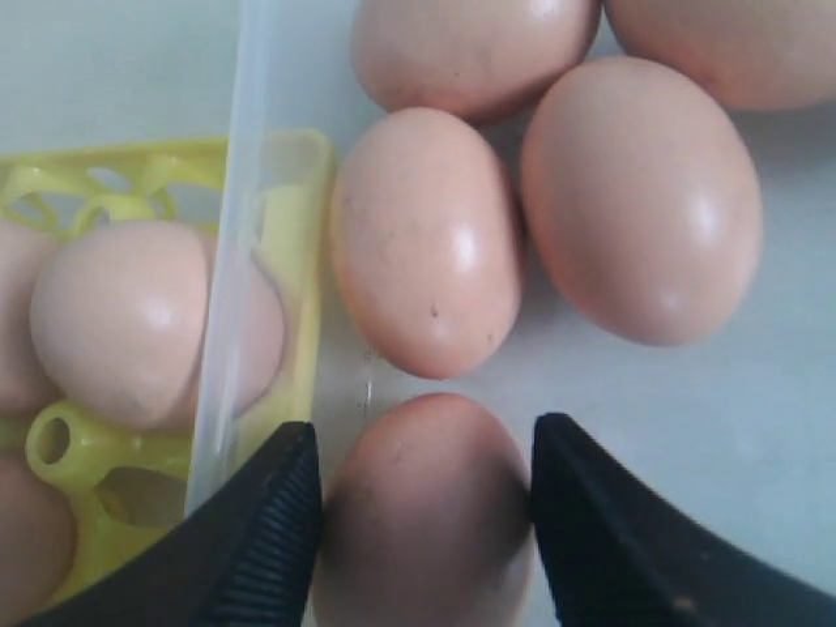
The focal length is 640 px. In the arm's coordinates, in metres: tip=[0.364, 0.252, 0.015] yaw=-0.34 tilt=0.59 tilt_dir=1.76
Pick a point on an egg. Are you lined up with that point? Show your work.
Egg: pixel (643, 188)
Going straight down, the gripper lands at: (423, 468)
Offset right in the image: about 0.039 m
Offset up in the image: about 0.050 m
Image right, in the arm's axes = (cos(yaw), sin(yaw)) = (cos(-0.34), sin(-0.34)) = (0.943, -0.333)
Image up, in the arm's axes = (-sin(yaw), cos(yaw)) = (0.333, 0.943)
Move = offset right * image right + offset up * image up = 0.039 * (0.943, -0.333) + 0.050 * (0.333, 0.943) = (0.053, 0.034) m
Goal = tip + move = (0.364, 0.252) + (0.053, 0.034) = (0.417, 0.286) m
Distance to move = sqrt(0.053^2 + 0.034^2) = 0.063 m
Lined up (within 0.02 m)? 0.063 >= 0.02, so no
